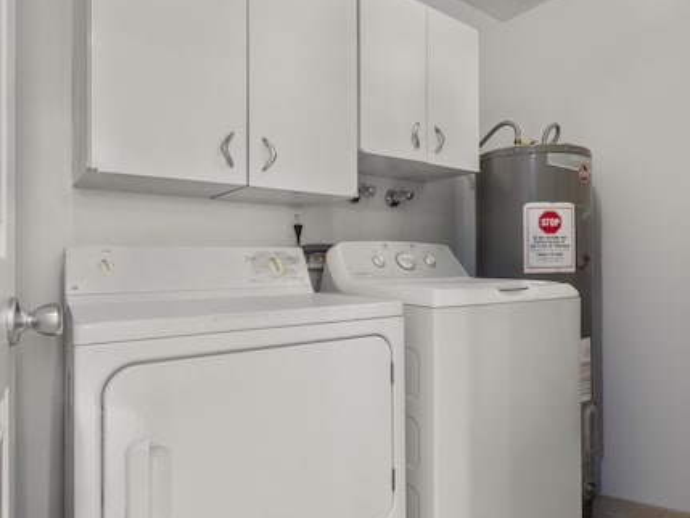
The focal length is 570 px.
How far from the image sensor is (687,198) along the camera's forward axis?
2.19 m

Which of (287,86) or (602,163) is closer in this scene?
(287,86)

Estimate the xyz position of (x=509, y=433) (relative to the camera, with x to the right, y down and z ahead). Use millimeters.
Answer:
(529, 562, 1774)

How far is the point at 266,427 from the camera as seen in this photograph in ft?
4.47

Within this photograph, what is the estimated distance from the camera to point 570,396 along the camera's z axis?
1993mm

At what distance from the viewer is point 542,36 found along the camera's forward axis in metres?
2.71

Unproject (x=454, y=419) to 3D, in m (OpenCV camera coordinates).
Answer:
(0.33, 0.47, 1.65)

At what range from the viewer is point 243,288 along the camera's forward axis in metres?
1.92

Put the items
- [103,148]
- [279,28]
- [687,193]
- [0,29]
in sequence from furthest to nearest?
[687,193], [279,28], [103,148], [0,29]

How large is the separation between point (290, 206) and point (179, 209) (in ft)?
1.38

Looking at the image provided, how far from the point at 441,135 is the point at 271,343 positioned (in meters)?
1.23

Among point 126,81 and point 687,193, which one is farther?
point 687,193

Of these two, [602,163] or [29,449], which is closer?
[29,449]

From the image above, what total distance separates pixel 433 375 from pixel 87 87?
120 cm

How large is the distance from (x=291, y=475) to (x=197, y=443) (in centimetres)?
26

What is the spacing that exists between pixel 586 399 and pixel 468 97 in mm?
1349

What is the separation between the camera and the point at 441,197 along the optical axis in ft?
9.23

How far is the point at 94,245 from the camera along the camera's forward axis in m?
1.78

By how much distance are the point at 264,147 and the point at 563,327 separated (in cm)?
119

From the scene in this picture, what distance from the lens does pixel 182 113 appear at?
5.36ft

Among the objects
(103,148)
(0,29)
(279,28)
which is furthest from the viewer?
(279,28)

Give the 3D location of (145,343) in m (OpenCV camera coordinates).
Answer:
(-0.41, 0.18, 1.24)

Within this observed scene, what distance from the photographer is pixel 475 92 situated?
92.6 inches
